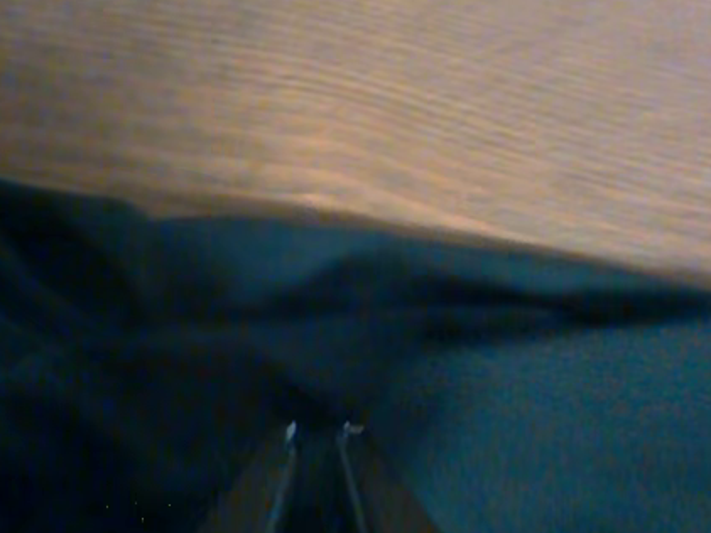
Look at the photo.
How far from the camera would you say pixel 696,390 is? Looks like 16.5 cm.
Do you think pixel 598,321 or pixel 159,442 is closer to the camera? Pixel 159,442, it seems.
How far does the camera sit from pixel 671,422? Roughly 16.3 cm.
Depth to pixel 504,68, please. I'd say 17.1 cm.
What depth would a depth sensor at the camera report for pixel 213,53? Roughly 15.8 cm.
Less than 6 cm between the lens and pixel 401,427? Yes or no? No.
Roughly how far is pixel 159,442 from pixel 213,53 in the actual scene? Roughly 11.1 cm.
